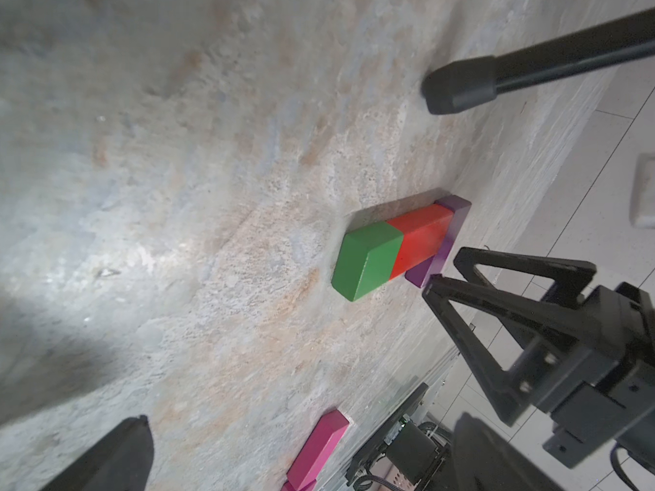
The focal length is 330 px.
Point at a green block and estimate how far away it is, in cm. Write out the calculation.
Position in the image: (370, 247)
Edge pixels: (353, 300), (378, 222)
Apparent size = √((378 − 353)² + (300 − 222)²) = 82 px
True size ≈ 3.8 cm
Distance = focal length × true size / apparent size = 330 × 3.8 / 82 = 15.3 cm
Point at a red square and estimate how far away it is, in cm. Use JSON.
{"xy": [425, 225], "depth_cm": 17.9}
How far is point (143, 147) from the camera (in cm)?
7.4
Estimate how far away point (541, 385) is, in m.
0.177
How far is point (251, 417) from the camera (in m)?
0.176
